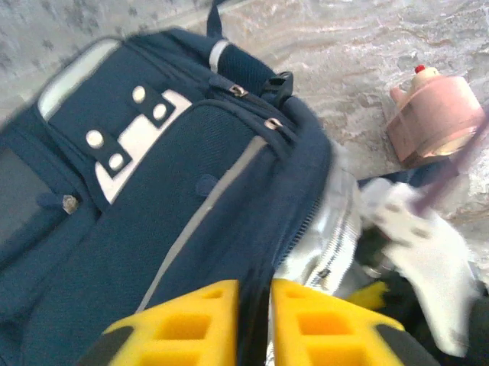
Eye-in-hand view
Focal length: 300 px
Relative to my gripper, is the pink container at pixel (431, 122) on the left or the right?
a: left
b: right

b: right

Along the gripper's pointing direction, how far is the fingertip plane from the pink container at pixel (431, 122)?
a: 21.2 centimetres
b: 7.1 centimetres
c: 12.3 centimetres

a: 21.2 centimetres

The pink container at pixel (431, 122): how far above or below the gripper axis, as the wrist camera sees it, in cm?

0.3 centimetres up

